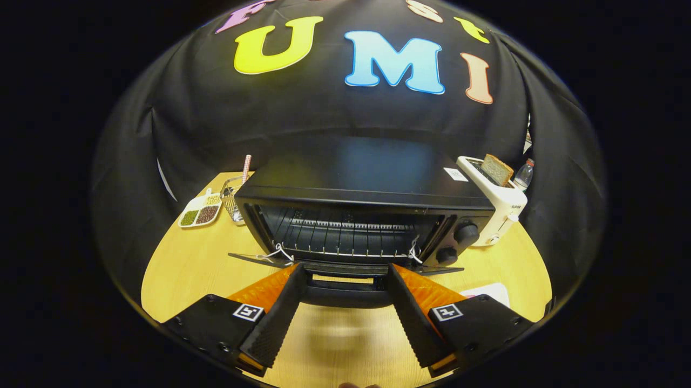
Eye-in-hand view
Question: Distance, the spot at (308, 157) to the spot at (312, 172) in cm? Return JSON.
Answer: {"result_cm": 5.7}

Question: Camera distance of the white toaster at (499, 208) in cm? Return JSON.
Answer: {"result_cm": 24.8}

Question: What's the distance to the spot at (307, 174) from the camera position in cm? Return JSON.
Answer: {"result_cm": 21.6}

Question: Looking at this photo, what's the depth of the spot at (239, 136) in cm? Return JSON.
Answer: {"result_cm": 52.2}

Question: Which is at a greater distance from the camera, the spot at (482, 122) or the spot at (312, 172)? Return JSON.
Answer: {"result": "spot at (482, 122)"}

